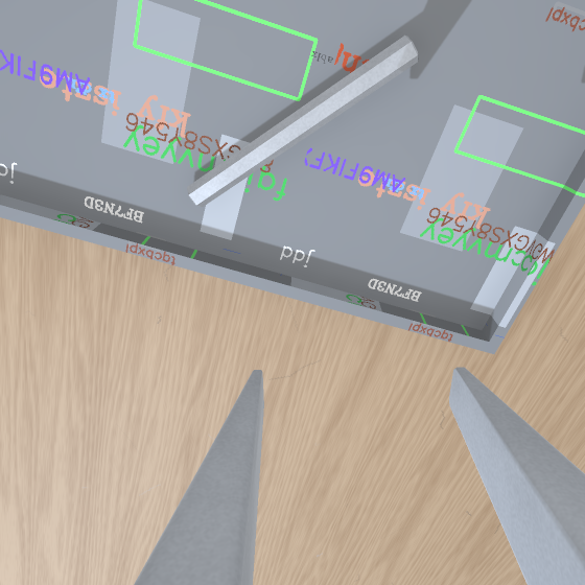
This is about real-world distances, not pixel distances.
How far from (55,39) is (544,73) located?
0.15 meters

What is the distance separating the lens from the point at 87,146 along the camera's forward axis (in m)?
0.16

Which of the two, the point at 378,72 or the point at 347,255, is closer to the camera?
the point at 378,72

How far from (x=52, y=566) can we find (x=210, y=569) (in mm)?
267

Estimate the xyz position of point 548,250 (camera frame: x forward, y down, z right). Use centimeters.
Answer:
(16.7, -1.5, 9.0)

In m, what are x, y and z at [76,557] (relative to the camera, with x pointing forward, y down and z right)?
(0.267, 0.149, -0.121)

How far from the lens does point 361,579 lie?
271 millimetres

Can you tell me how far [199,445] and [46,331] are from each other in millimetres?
86

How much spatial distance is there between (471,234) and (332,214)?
2.02 inches

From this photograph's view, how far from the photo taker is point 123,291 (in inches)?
7.49

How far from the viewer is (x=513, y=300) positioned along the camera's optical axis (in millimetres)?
176

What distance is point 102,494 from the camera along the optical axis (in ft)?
0.80

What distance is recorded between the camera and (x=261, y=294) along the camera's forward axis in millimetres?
190

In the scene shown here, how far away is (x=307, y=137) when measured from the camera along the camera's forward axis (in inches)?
6.26

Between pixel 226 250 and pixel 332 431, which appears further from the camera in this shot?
pixel 332 431

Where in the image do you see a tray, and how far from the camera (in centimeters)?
(345, 203), 16.9 centimeters

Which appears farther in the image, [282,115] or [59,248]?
[59,248]

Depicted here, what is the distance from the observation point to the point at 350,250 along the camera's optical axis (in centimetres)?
17.7
